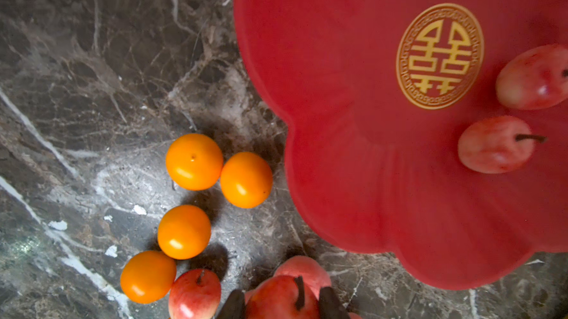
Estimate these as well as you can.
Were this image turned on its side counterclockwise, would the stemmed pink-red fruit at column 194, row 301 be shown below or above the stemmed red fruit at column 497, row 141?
Below
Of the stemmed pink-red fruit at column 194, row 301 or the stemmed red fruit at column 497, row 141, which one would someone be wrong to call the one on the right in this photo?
The stemmed pink-red fruit
